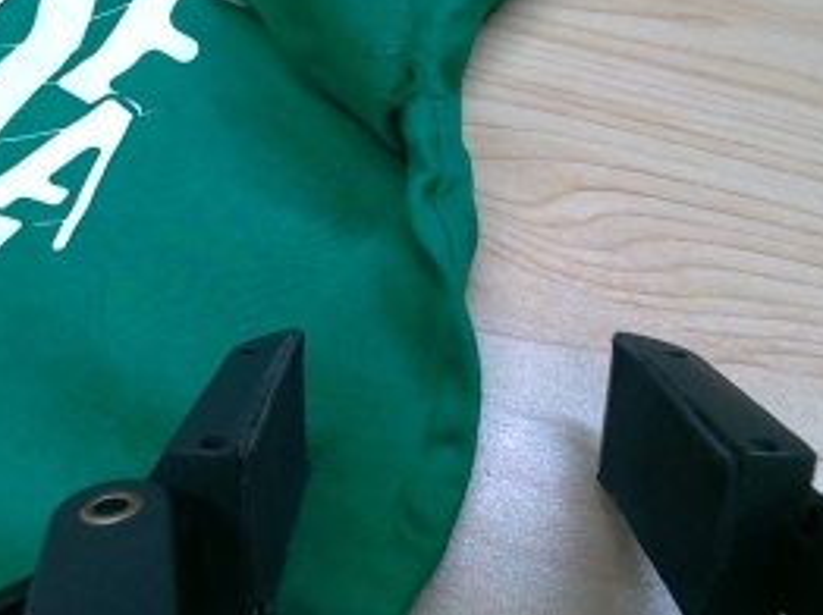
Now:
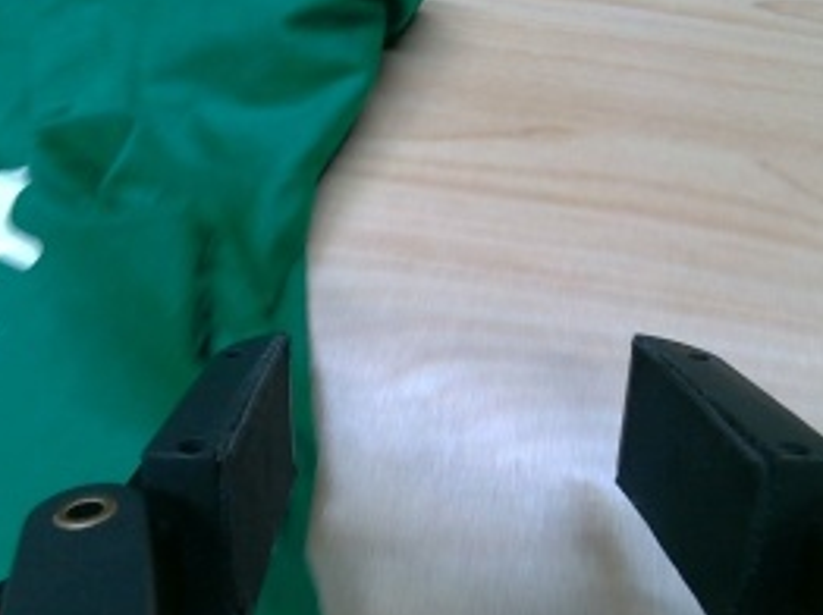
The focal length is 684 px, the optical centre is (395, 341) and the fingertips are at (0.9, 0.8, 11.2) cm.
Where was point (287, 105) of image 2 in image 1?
out of view
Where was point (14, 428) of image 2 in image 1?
[167, 194]
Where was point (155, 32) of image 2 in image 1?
out of view
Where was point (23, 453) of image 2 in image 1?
[176, 216]
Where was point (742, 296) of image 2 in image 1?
out of view
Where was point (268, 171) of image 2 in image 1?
out of view
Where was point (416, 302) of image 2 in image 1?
[567, 141]
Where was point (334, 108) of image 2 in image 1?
out of view
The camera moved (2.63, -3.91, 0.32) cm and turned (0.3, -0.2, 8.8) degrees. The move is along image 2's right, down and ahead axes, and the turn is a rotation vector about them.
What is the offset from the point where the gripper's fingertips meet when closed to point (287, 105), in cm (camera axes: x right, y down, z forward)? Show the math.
Match in image 1: out of view, so can't triangulate
Depth ~ 15.7 cm
Right of the camera = (x - centre x) * depth / focal length = (287 - 395) * 15.7 / 684 = -2.5 cm
Down from the camera = (y - centre y) * depth / focal length = (105 - 341) * 15.7 / 684 = -5.4 cm
Offset = (right, down, depth) - fingertips = (-2.5, -5.4, 15.7) - (0.9, 0.8, 11.2) = (-3.4, -6.2, 4.5) cm
Is that point where the fingertips would close? no
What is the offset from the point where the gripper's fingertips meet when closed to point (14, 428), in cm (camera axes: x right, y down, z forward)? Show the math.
Match in image 1: (167, 194)
Lens distortion: small
With the camera's turn undone = (167, 194) rotated by (-0.3, 0.2, -8.8) degrees = (150, 234)
Shift in y = 234 - 428 = -194 px
Pixels from centre = 234 - 341 = -107 px
Depth = (focal length * move down - pixels from centre * move ahead) / shift = (684 * (-3.91) - (-107) * 0.32) / (-194) = (-2674.44 - (-34.24)) / (-194) = -2640.2 / (-194) = 13.6 cm
Right of the camera = (x - centre x) * depth / focal length = (14 - 395) * 13.6 / 684 = -7.6 cm
Down from the camera = (y - centre y) * depth / focal length = (428 - 341) * 13.6 / 684 = 1.7 cm
Offset = (right, down, depth) - fingertips = (-7.6, 1.7, 13.6) - (0.9, 0.8, 11.2) = (-8.5, 0.9, 2.4) cm
Is that point where the fingertips would close? no
